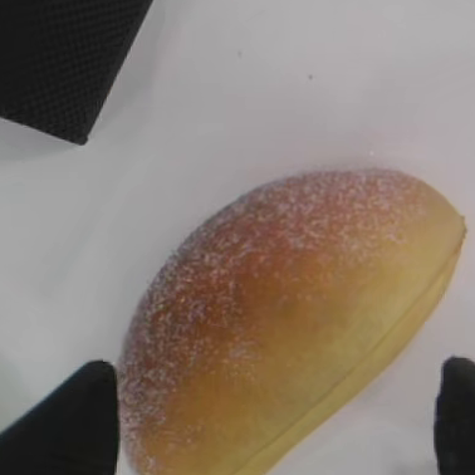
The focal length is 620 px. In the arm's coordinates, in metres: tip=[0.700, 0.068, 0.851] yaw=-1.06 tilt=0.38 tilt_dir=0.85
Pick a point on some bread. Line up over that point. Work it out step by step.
Bread: at (290, 324)
Spot straight below the gripper: (289, 375)
Error right in the image ≈ 0.001 m
Error up in the image ≈ 0.012 m
Image right, in the arm's axes = (cos(yaw), sin(yaw)) = (cos(-1.06), sin(-1.06)) = (0.489, -0.872)
Image up, in the arm's axes = (-sin(yaw), cos(yaw)) = (0.872, 0.489)
Move = error right × image right + error up × image up = 0.001 × (0.489, -0.872) + 0.012 × (0.872, 0.489) = (0.011, 0.005) m
New position = tip + move = (0.700, 0.068) + (0.011, 0.005) = (0.711, 0.073) m
Length of the move = √(0.011² + 0.005²) = 0.012 m
Lined up to begin with (within 0.02 m)? 0.012 < 0.02, so yes
